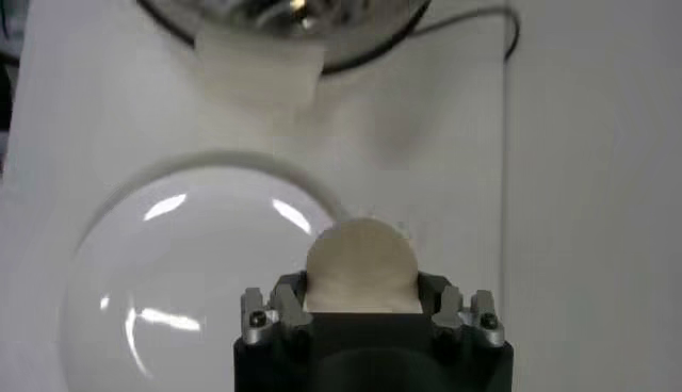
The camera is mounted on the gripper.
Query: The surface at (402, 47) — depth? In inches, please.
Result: 18.5
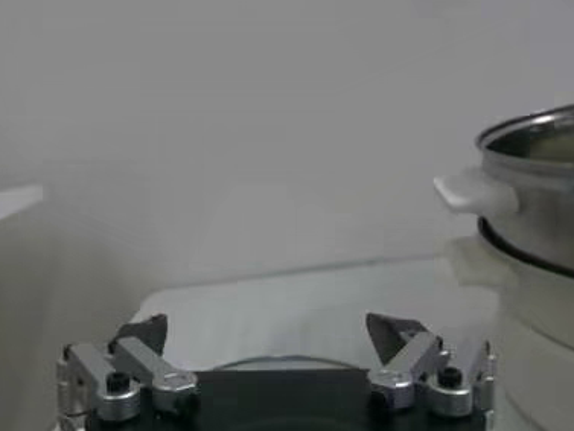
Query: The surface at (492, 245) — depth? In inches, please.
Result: 15.6
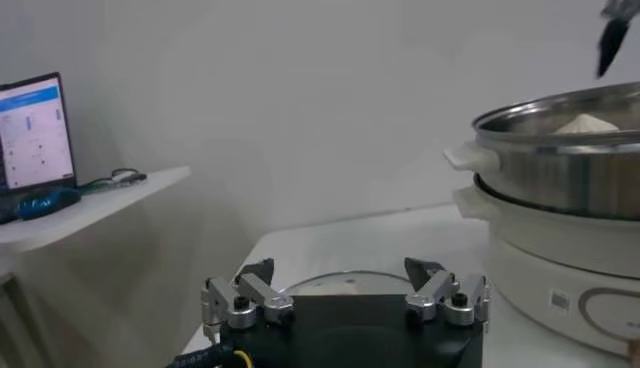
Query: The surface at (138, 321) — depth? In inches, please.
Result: 36.6
